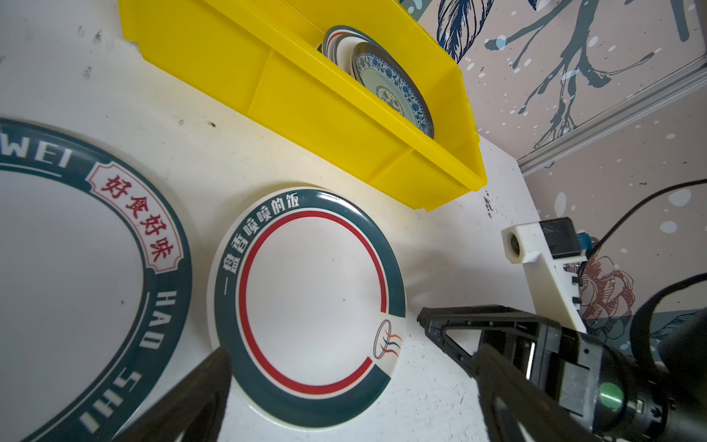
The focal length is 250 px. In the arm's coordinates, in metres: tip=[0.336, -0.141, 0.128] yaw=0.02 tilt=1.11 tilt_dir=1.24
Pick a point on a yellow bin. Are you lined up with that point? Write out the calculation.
Yellow bin: at (239, 48)
Going straight down, the gripper lands at: (260, 366)
Error right in the picture ≈ -0.070 m
Error up in the picture ≈ 0.198 m
Picture right, in the arm's axes = (cos(yaw), sin(yaw)) = (cos(0.02), sin(0.02)) = (1.000, 0.020)
Picture up, in the arm's axes = (-sin(yaw), cos(yaw)) = (-0.020, 1.000)
Move = error right * picture right + error up * picture up = -0.070 * (1.000, 0.020) + 0.198 * (-0.020, 1.000) = (-0.074, 0.197) m
Target = tip + move = (0.336, -0.141) + (-0.074, 0.197) = (0.262, 0.056) m
Distance to move = sqrt((-0.074)^2 + 0.197^2) = 0.210 m
Lined up (within 0.02 m)? 0.210 >= 0.02, so no
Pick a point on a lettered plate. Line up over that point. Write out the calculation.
Lettered plate: at (305, 298)
Going straight down, the gripper lands at: (260, 366)
Error right in the picture ≈ 0.031 m
Error up in the picture ≈ 0.047 m
Picture right, in the arm's axes = (cos(yaw), sin(yaw)) = (cos(0.02), sin(0.02)) = (1.000, 0.020)
Picture up, in the arm's axes = (-sin(yaw), cos(yaw)) = (-0.020, 1.000)
Move = error right * picture right + error up * picture up = 0.031 * (1.000, 0.020) + 0.047 * (-0.020, 1.000) = (0.030, 0.048) m
Target = tip + move = (0.336, -0.141) + (0.030, 0.048) = (0.366, -0.093) m
Distance to move = sqrt(0.030^2 + 0.048^2) = 0.057 m
Lined up already (within 0.02 m)? 0.057 >= 0.02, so no
